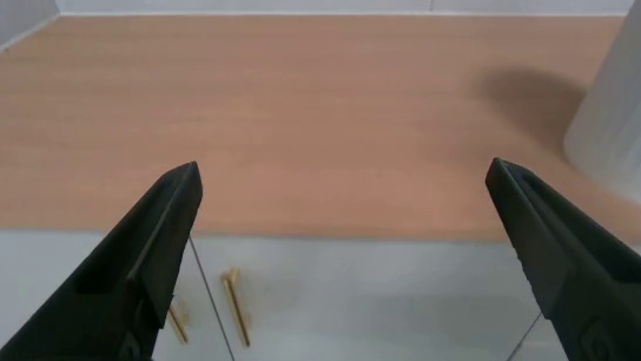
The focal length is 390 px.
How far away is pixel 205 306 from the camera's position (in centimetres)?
45.2

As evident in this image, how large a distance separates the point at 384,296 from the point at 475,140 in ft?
0.670

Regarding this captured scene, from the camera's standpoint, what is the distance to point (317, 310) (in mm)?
456

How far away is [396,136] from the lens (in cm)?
44.0

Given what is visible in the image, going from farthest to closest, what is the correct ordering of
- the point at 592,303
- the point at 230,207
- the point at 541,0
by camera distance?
the point at 541,0, the point at 230,207, the point at 592,303

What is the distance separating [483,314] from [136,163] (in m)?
0.432

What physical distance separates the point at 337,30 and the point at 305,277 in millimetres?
492

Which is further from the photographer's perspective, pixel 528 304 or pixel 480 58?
pixel 480 58

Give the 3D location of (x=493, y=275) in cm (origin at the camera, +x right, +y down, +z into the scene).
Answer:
(17.9, 9.8, 39.1)

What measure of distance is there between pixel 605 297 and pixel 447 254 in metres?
0.297

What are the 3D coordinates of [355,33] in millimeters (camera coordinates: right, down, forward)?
(63, -266, 699)

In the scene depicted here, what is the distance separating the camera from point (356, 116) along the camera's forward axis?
47.3cm

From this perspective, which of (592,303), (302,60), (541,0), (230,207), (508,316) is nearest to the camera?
(592,303)

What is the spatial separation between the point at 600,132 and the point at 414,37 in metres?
0.394

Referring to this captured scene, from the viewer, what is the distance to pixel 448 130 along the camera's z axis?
452mm

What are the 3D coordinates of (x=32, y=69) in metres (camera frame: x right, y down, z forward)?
(-0.439, -0.170, 0.578)

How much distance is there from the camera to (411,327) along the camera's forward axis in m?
0.481

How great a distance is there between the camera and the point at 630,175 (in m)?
0.354

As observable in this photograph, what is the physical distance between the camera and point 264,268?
38.8 centimetres

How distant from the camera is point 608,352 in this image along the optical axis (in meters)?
0.076

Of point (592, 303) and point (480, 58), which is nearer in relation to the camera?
point (592, 303)

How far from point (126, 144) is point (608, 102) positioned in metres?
0.494
